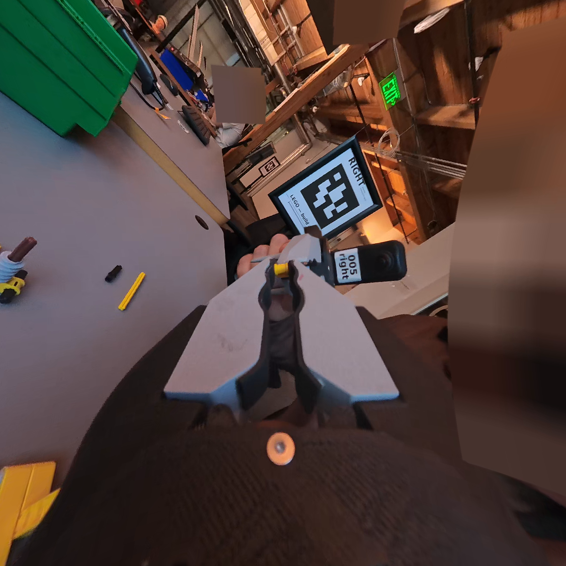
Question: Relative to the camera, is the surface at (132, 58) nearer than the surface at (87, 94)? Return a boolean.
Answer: false

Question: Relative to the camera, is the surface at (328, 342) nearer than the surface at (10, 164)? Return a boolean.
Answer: true

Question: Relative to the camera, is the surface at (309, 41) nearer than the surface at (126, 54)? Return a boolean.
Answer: false

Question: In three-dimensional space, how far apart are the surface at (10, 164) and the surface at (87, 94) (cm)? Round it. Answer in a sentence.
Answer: Measured in 3D, the distance from the surface at (10, 164) to the surface at (87, 94) is 11 centimeters.

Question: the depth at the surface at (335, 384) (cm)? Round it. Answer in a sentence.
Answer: The surface at (335, 384) appears at a camera distance of 7 centimeters.

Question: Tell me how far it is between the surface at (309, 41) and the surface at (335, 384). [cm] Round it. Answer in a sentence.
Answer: The vector from the surface at (309, 41) to the surface at (335, 384) has a length of 670 centimeters.

